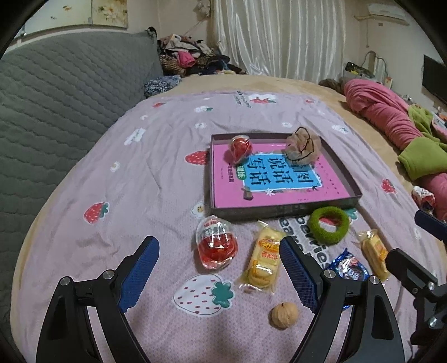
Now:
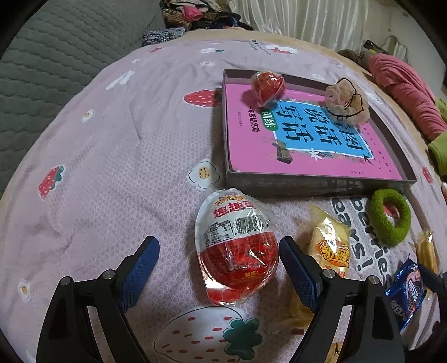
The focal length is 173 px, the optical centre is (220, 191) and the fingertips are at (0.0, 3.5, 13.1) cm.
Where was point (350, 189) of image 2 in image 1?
[296, 211]
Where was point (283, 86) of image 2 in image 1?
[250, 146]
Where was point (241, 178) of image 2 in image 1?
[220, 210]
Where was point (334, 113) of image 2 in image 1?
[290, 158]
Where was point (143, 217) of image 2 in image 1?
[168, 232]
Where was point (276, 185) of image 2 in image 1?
[239, 213]
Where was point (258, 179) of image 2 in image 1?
[230, 210]
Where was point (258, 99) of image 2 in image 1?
[234, 158]
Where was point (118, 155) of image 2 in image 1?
[146, 198]
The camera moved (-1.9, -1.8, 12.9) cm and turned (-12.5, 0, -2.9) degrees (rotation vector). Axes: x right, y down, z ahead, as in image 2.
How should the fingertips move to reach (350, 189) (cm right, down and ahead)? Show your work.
In image 1: (296, 211)
Lens distortion: too large to triangulate
Depth ≈ 14.7 cm
Right of the camera ≈ 13.8 cm
Down from the camera ≈ -0.2 cm
Offset = (right, down, depth) - fingertips = (13.8, -0.2, 14.7) - (0.0, 3.5, 13.1) = (13.8, -3.7, 1.6) cm
Is that point where the fingertips would close? no
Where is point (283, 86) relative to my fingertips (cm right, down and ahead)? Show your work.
In image 1: (250, 146)
Lens distortion: too large to triangulate
Depth ≈ 20.1 cm
Right of the camera ≈ 8.9 cm
Down from the camera ≈ -14.9 cm
Offset = (right, down, depth) - fingertips = (8.9, -14.9, 20.1) - (0.0, 3.5, 13.1) = (8.9, -18.4, 7.0) cm
Is that point where the fingertips would close? no
